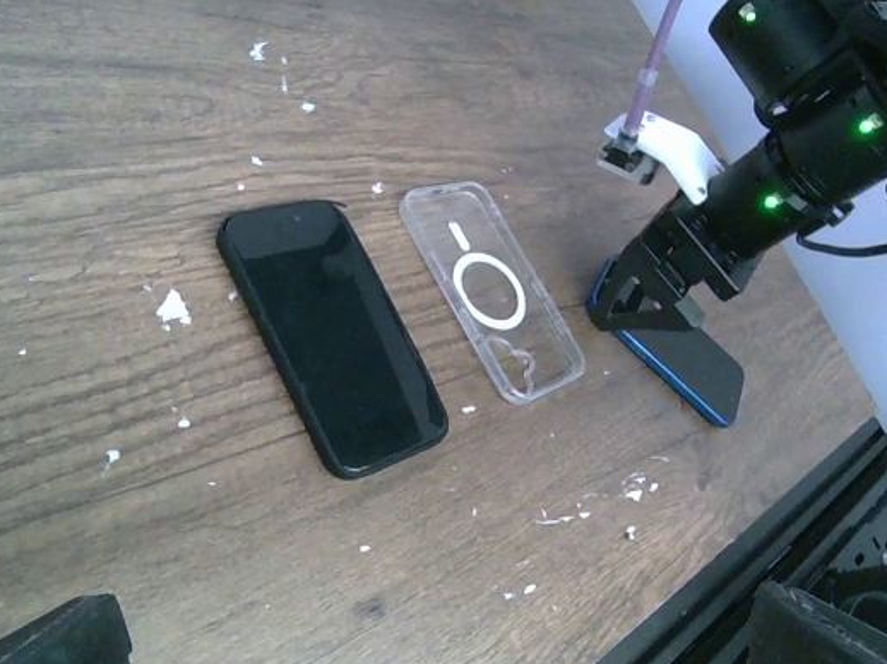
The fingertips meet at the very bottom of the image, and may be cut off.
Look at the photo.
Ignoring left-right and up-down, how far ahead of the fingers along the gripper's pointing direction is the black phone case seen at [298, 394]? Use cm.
~22.6 centimetres
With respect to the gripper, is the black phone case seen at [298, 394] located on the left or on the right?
left
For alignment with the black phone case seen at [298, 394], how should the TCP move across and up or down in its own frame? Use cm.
left 6.7 centimetres and down 7.0 centimetres
